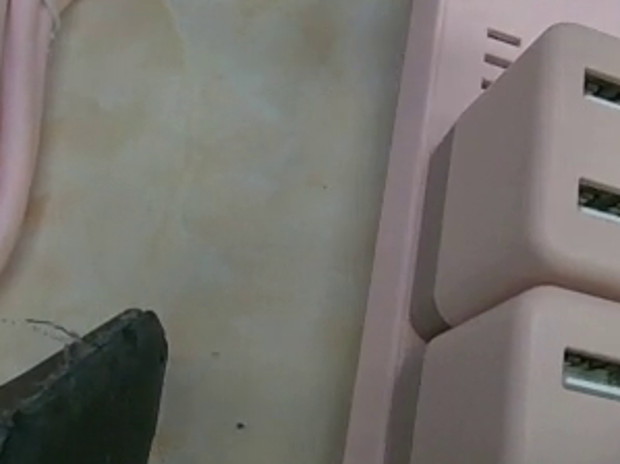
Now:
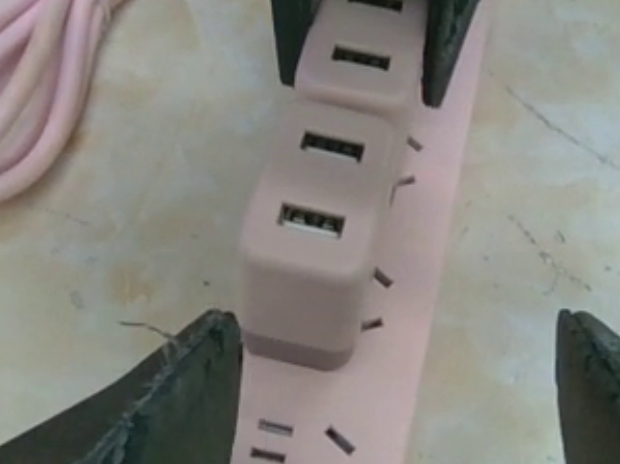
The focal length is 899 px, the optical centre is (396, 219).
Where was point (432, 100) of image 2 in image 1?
moved
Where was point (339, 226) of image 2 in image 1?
moved
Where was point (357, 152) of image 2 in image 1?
moved
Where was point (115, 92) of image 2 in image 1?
[77, 133]
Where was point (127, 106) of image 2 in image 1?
[96, 154]
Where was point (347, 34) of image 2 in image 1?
moved
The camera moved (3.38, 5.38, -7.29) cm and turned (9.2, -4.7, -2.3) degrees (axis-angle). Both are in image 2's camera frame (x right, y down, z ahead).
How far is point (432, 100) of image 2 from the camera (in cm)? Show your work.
In image 1: it moved, so can't triangulate
Depth by eye: about 20.9 cm
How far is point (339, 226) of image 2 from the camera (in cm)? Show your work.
In image 1: it moved, so can't triangulate
Depth by eye: about 17.6 cm
